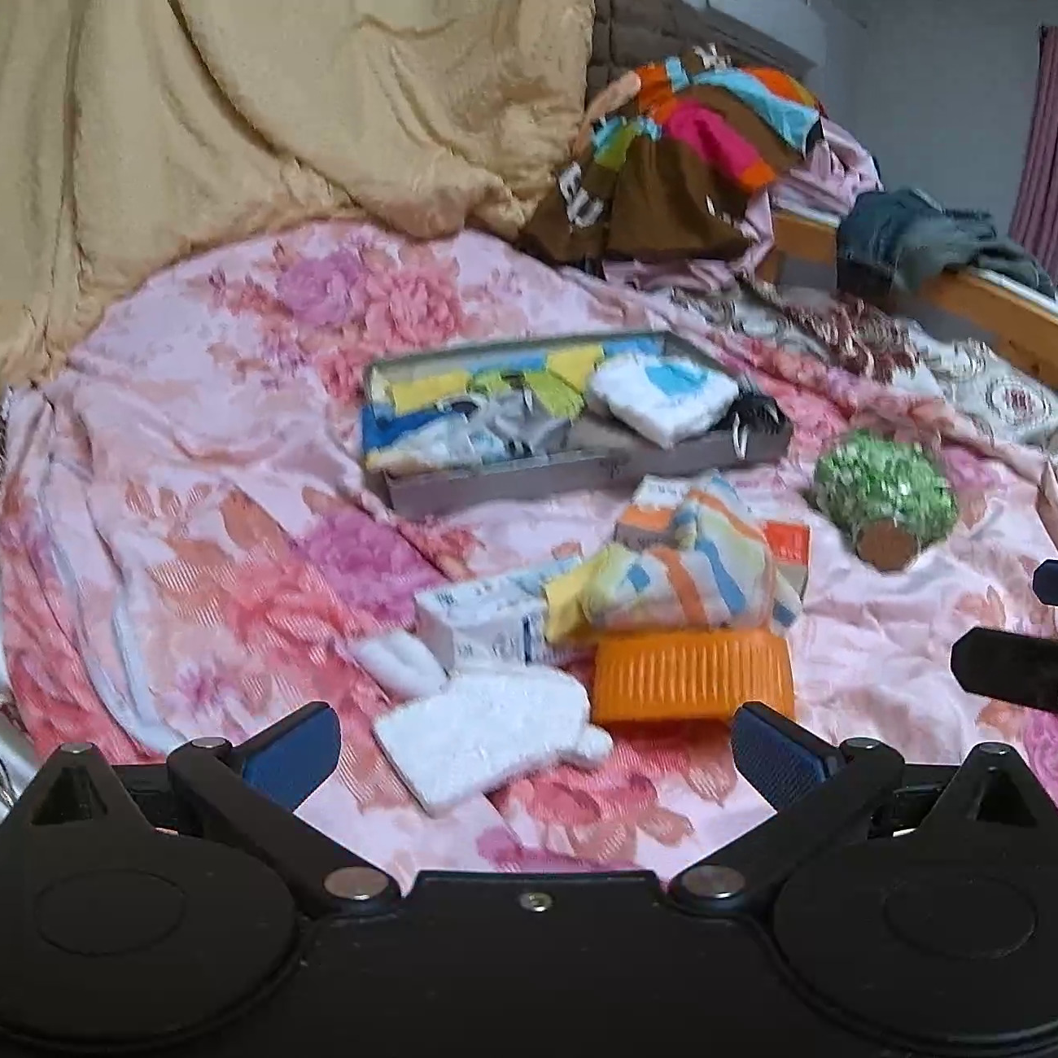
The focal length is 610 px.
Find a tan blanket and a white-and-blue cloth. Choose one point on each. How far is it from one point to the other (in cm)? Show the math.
Tan blanket: pixel (203, 163), depth ≈ 59.5 cm
White-and-blue cloth: pixel (663, 395), depth ≈ 44.6 cm
Gap in the image plane ≈ 67.8 cm
Depth gap = 59.5 − 44.6 = 14.9 cm
Straight-line distance = √(gap in the image plane² + depth gap²) = √(67.8² + 14.9²) = 69.4 cm
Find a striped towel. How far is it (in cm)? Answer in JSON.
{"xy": [679, 570], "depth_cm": 29.2}
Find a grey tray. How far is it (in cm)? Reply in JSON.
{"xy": [496, 487], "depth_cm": 44.1}
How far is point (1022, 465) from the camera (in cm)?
46.0
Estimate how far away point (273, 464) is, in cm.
44.6
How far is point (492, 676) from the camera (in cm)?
28.1
